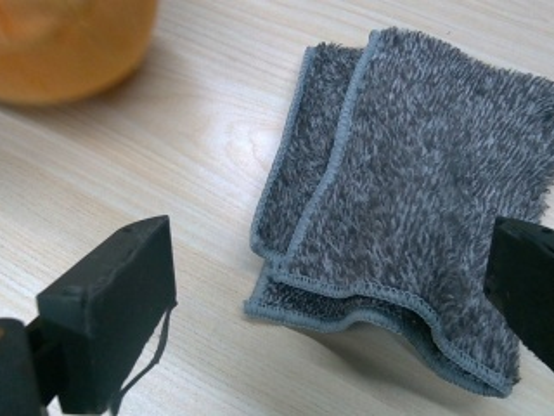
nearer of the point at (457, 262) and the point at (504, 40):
The point at (457, 262).
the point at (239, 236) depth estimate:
18.3 cm.
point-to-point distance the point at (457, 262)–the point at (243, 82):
15.2 cm.
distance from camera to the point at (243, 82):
22.1 cm.
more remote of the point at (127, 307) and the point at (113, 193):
The point at (113, 193).
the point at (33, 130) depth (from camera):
21.0 cm.
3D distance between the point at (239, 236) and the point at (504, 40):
20.8 cm.
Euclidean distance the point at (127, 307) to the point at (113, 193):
13.3 cm.
